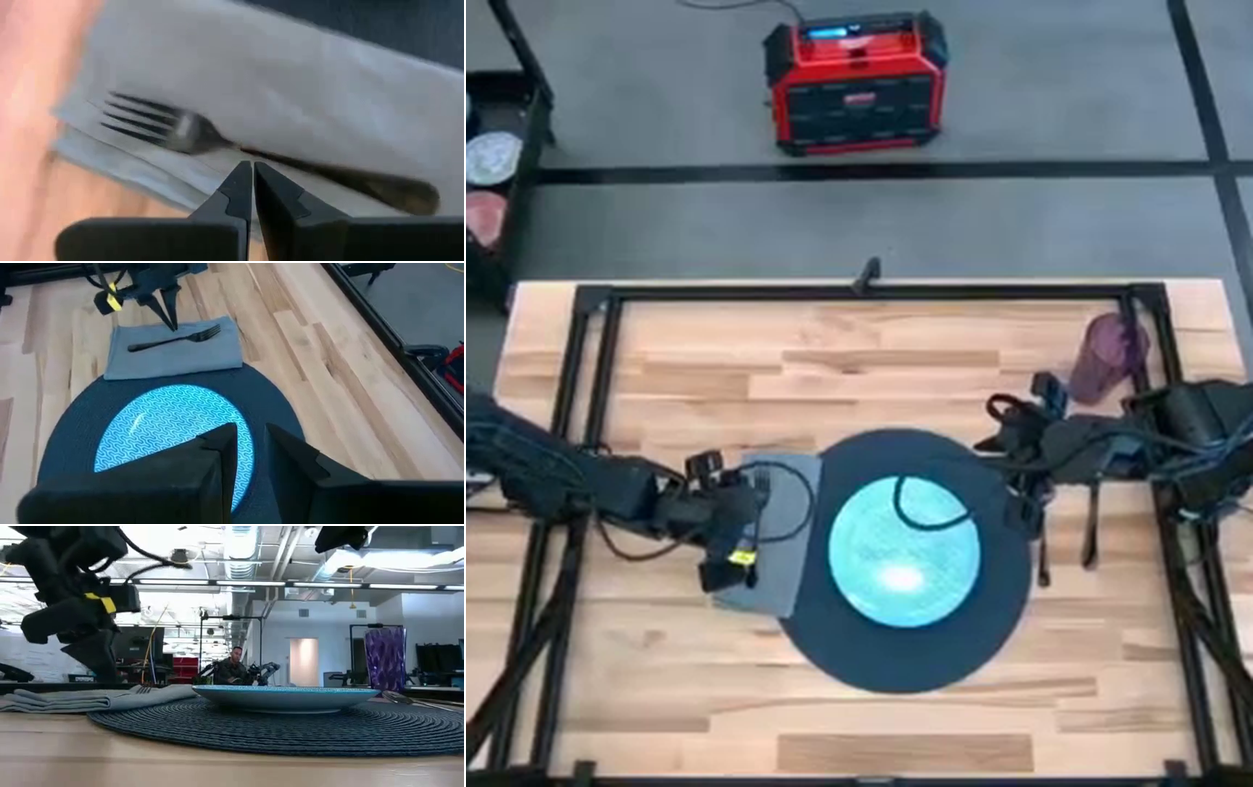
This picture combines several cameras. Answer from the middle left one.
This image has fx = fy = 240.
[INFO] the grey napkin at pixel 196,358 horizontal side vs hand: left
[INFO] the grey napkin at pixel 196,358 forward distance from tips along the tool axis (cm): 32.3
